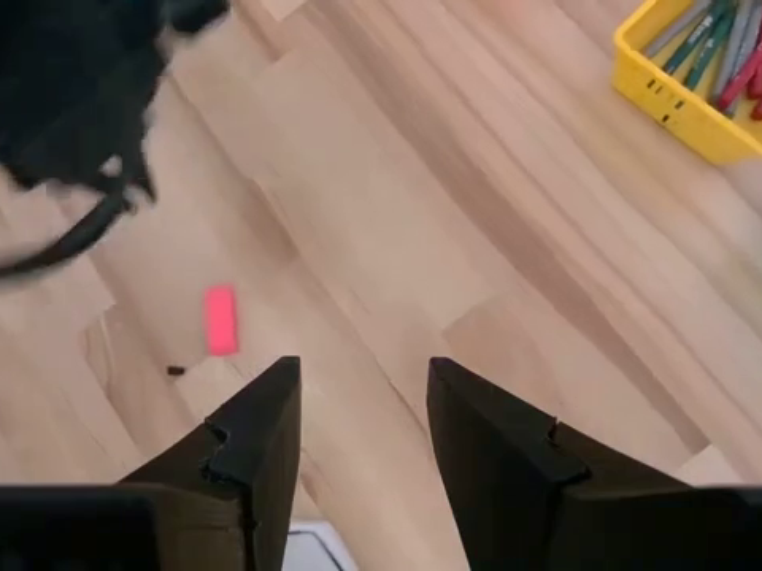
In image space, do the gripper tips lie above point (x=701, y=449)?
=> Yes.
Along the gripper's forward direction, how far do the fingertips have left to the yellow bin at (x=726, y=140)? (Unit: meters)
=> About 0.213 meters, forward only.
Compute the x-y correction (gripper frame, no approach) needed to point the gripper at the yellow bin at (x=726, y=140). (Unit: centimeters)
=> To center the yellow bin at (x=726, y=140) on the tool axis, the gripper moves 22.5 centimeters to the right and 3.2 centimeters up.
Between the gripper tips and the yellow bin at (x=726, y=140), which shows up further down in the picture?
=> In the picture, the gripper tips appear further down.
